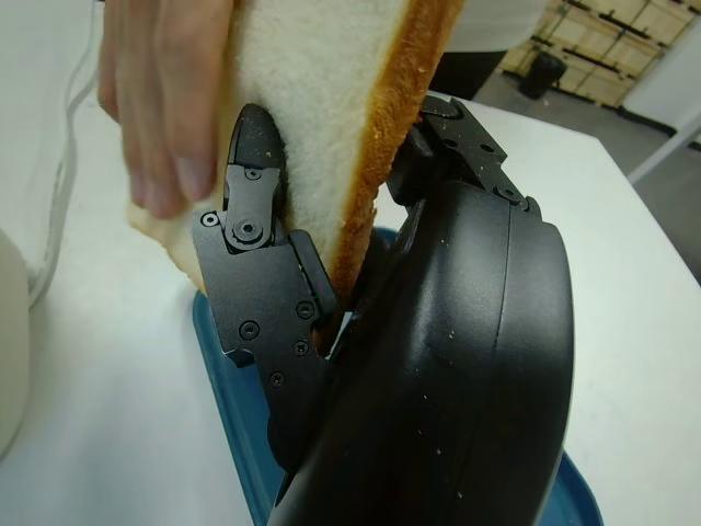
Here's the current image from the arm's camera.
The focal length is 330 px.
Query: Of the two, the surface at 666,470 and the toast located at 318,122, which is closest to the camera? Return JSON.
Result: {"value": "toast located at 318,122"}
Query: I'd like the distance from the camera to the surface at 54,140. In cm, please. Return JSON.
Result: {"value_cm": 23.4}
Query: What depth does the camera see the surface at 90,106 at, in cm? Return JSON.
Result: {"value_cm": 26.1}
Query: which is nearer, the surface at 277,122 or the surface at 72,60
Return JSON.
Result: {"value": "surface at 277,122"}
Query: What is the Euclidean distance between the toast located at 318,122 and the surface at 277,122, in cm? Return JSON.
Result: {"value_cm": 1.4}
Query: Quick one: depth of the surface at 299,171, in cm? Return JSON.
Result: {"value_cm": 9.2}
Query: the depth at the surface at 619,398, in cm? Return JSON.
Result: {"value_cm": 25.4}
